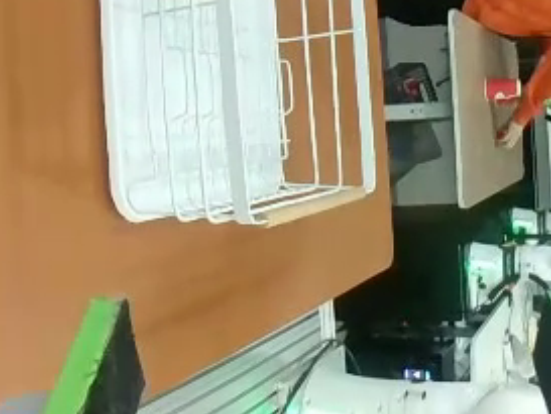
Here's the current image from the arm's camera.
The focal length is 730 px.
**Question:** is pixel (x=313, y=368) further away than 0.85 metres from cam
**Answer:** yes

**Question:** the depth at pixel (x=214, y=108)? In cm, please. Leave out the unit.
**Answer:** 80.7

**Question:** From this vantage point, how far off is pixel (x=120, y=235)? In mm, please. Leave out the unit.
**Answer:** 665

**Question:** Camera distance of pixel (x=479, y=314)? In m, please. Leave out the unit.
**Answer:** 2.194

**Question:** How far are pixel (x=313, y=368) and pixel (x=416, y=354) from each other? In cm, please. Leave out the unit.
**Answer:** 150.4

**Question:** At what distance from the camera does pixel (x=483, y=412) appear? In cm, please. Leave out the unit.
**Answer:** 104.1

